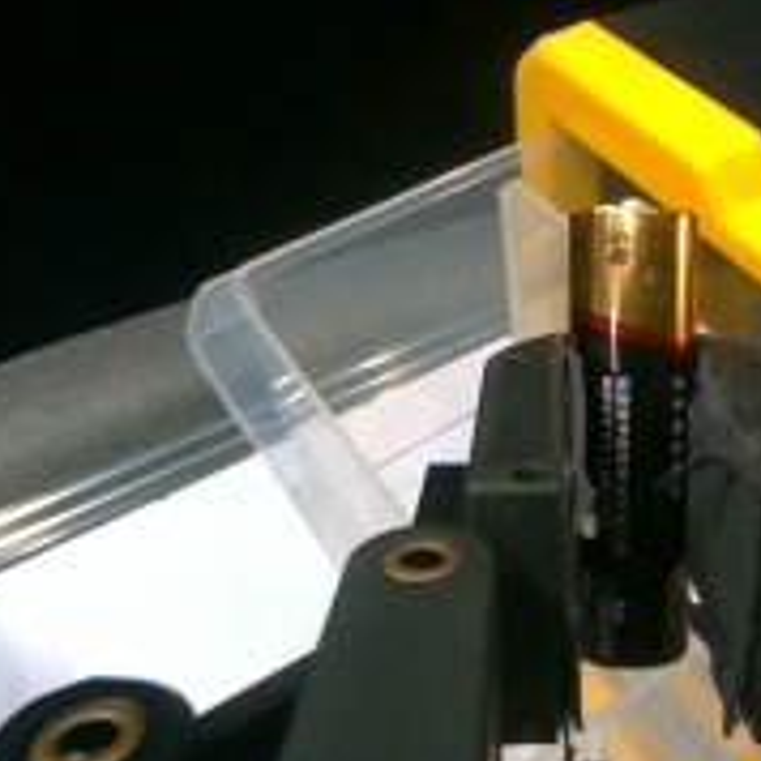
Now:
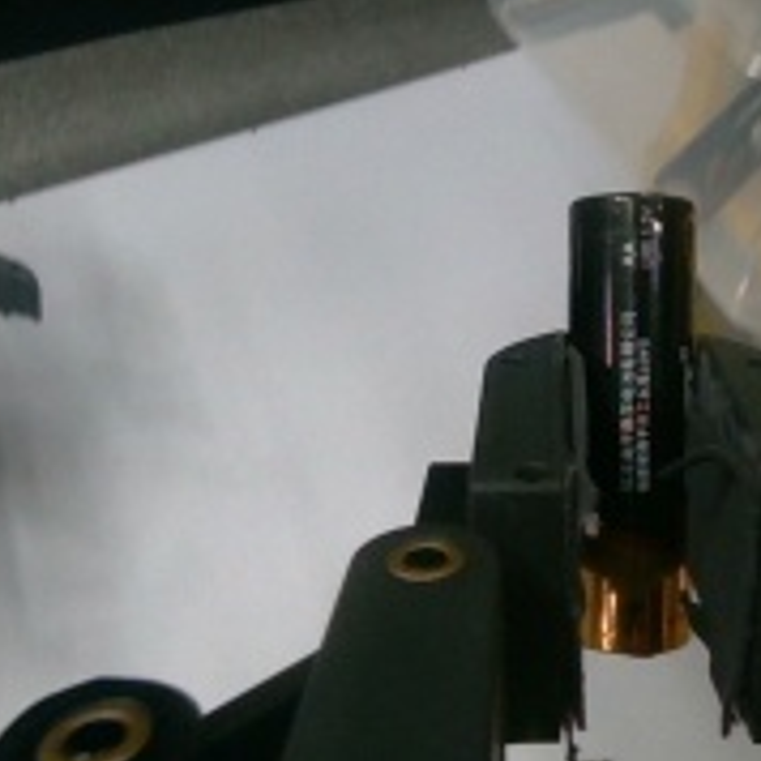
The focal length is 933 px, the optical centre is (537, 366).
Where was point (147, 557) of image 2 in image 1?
out of view
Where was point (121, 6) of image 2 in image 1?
[58, 315]
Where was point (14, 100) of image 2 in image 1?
out of view
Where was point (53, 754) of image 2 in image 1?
on the gripper
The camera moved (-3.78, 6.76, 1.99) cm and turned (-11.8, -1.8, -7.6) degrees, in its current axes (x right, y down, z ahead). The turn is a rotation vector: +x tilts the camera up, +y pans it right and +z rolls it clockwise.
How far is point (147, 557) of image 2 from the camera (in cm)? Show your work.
Same point in image 1: out of view, so can't triangulate
Depth ≈ 37.5 cm
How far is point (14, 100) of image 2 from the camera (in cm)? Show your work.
Same point in image 1: out of view, so can't triangulate
Depth ≈ 135.1 cm
